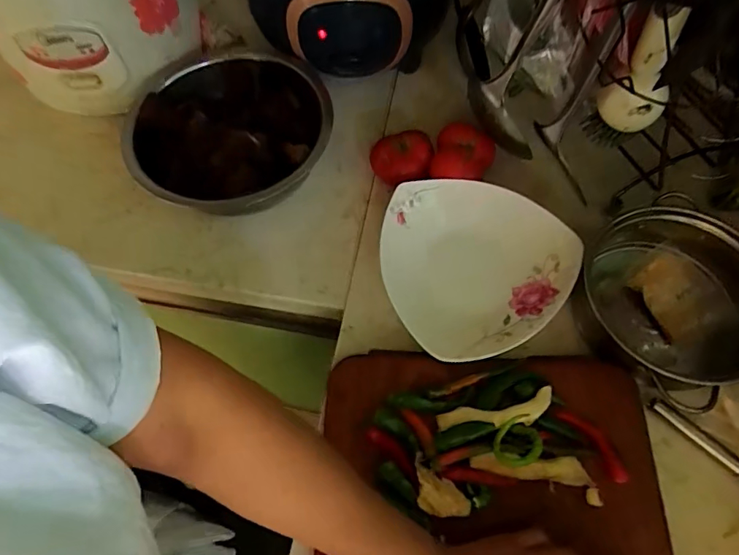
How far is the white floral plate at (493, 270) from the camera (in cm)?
50.2
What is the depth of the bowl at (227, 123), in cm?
55.9
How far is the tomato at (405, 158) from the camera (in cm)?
55.5
